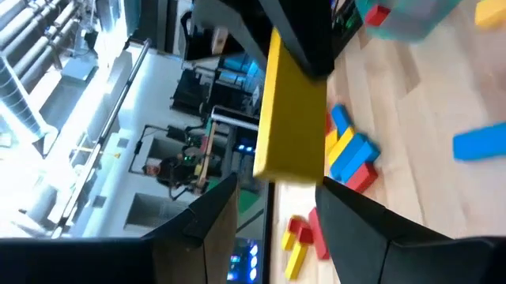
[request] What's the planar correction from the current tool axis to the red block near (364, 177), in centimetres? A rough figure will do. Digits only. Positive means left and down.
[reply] [-15, 11]
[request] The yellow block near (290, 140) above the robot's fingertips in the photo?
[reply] Yes
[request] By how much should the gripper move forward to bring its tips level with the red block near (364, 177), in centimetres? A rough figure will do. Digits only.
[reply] 23
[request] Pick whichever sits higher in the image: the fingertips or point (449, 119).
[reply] Point (449, 119)
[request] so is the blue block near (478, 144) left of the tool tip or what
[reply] No
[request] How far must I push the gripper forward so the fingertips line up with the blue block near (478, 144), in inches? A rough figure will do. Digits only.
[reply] 5
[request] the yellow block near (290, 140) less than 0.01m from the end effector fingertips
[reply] No
